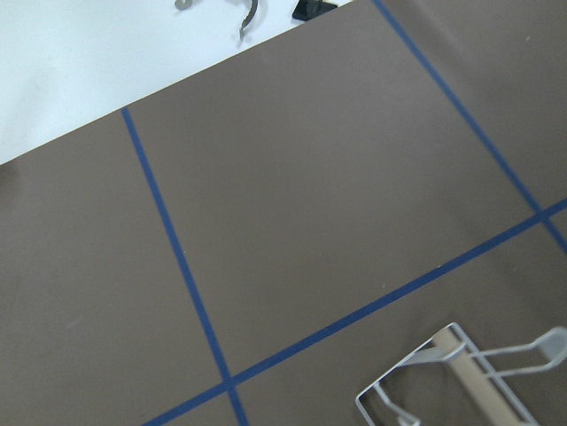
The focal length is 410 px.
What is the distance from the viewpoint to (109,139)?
58.1 centimetres

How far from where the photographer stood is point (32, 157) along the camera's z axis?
58.1 cm

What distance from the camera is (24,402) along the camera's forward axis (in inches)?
18.13

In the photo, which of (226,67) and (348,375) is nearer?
(348,375)

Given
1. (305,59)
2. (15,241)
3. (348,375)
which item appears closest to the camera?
(348,375)

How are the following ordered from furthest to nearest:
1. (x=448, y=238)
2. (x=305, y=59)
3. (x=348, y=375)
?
(x=305, y=59)
(x=448, y=238)
(x=348, y=375)

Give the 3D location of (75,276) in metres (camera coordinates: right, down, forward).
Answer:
(-0.258, 0.077, 0.511)

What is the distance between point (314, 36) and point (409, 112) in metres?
0.189

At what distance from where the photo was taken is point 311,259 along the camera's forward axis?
0.495 meters

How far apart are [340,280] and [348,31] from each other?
0.376 metres

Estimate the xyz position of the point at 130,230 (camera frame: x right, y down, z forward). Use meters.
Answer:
(-0.196, 0.020, 0.527)

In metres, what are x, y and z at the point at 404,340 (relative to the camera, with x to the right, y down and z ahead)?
(0.133, 0.138, 0.453)

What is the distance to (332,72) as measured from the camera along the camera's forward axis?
592 mm

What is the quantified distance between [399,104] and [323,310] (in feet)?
0.977

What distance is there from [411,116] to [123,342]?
46.1 centimetres

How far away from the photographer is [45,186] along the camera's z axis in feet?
1.842

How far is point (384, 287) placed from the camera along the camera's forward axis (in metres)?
0.475

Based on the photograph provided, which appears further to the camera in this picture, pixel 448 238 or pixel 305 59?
pixel 305 59

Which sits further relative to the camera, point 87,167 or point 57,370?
point 87,167

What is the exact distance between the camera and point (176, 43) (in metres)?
0.761

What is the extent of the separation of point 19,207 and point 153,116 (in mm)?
218

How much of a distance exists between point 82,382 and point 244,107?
0.399m

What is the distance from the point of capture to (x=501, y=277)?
1.539 feet
